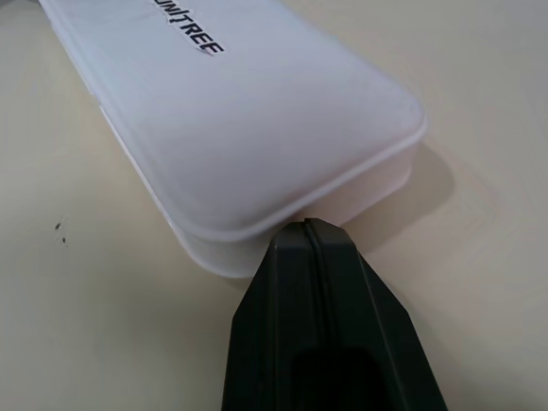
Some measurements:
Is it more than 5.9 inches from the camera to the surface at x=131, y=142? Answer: no
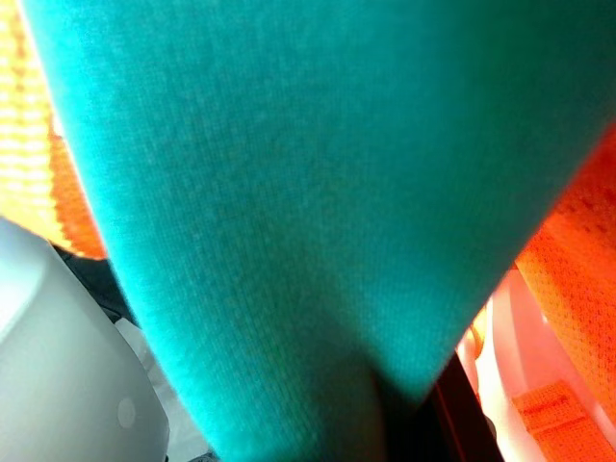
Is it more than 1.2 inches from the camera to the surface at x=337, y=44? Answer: yes
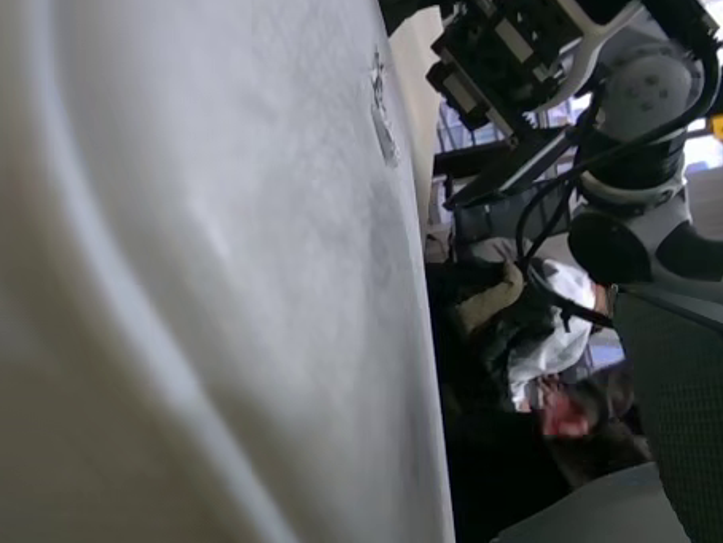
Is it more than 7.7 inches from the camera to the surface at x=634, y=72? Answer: yes
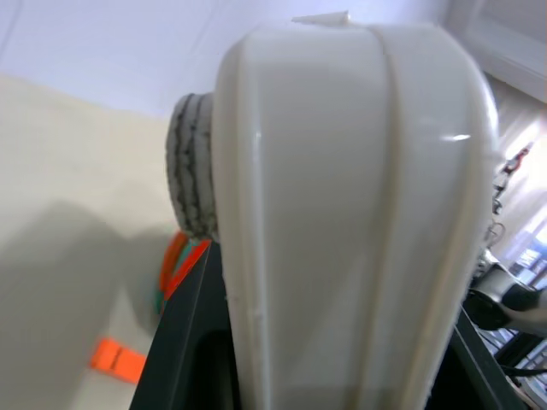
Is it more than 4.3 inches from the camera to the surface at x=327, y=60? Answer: no
